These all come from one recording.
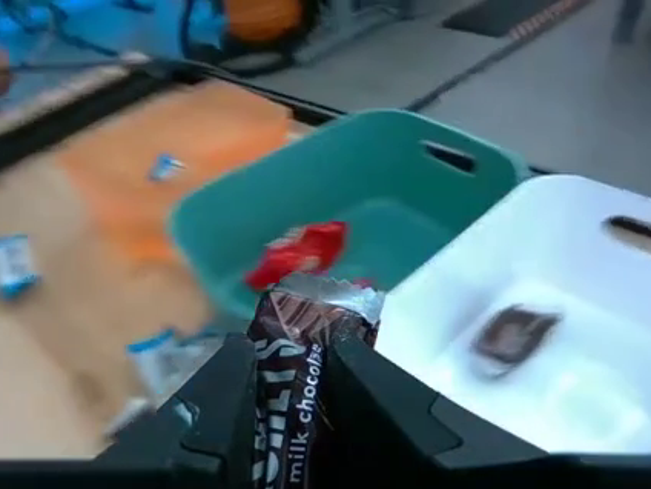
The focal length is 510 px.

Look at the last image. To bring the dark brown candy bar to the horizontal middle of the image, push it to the left.
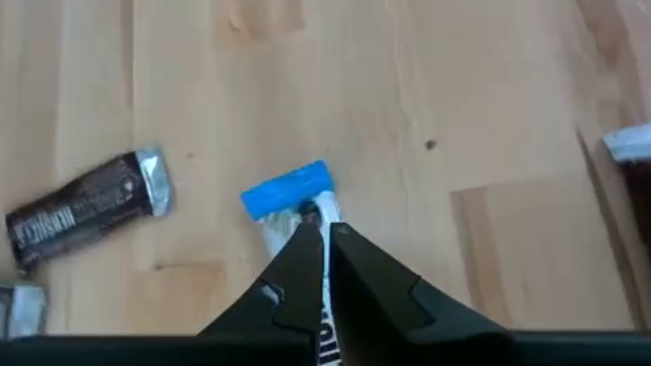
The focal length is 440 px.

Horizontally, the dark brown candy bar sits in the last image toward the left.
